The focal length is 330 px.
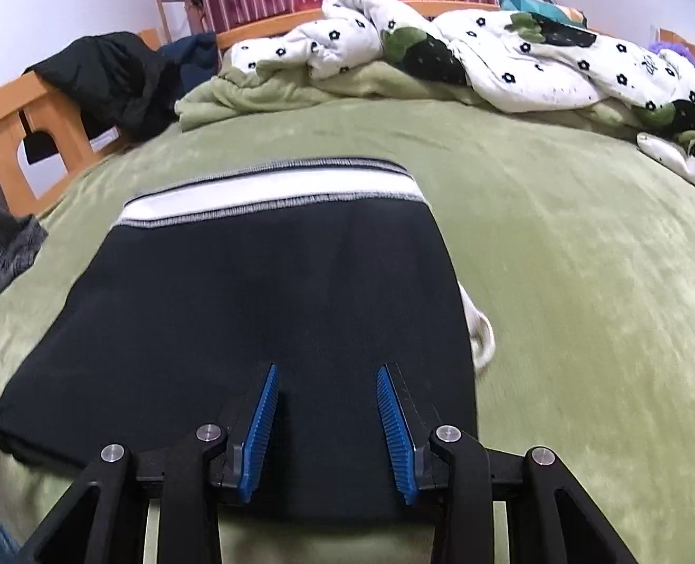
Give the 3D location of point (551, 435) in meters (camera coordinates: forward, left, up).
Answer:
(0.135, -0.111, -0.081)

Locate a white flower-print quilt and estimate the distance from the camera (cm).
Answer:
(504, 52), 48.7 cm

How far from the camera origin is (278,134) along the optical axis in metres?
0.53

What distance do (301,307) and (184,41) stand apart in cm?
114.3

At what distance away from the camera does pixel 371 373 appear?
0.456 feet

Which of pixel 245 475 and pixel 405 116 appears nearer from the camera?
pixel 245 475

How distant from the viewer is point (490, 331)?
17.7 cm

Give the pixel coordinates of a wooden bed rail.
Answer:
(4, 109)

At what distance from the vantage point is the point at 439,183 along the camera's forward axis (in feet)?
1.09

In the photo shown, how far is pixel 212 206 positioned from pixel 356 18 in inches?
24.54

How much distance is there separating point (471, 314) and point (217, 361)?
0.14 metres

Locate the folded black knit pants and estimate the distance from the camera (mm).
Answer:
[267,310], 171 mm

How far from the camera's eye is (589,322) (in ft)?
0.59

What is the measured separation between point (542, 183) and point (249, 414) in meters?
0.38

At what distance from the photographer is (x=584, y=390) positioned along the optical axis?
0.15 meters

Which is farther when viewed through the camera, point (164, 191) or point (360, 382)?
point (164, 191)

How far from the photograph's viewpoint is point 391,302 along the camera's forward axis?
6.36 inches

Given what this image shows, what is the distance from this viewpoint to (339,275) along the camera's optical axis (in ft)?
0.58

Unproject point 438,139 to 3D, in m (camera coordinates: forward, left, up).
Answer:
(0.417, -0.130, 0.200)

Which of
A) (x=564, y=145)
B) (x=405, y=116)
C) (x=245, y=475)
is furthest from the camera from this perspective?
(x=405, y=116)
